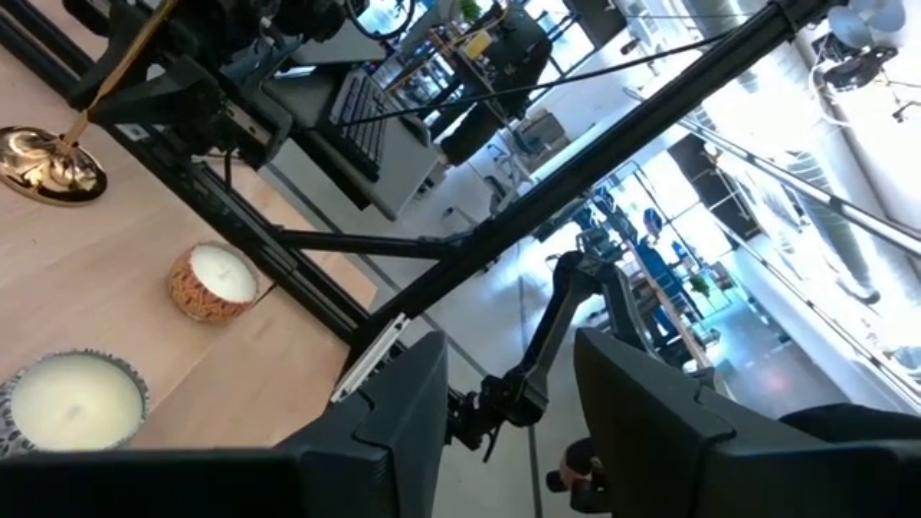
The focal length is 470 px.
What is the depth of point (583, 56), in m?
4.326
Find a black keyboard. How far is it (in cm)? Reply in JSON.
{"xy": [356, 138], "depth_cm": 93.3}
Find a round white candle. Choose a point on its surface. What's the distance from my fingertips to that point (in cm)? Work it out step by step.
Where the fingertips would meet: pixel (507, 344), depth: about 11.0 cm
Round white candle: pixel (222, 272), depth: about 36.0 cm
Ahead = object depth - fingertip depth = 36.0 - 11.0 = 25.0 cm
Right of the fingertips: about -19.8 cm
Down from the fingertips: about -1.2 cm
Distance = sqrt(ahead^2 + right^2 + down^2) = sqrt(25.0^2 + (-19.8)^2 + (-1.2)^2) = 31.9 cm
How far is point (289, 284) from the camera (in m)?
0.672
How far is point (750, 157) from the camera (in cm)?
427.8
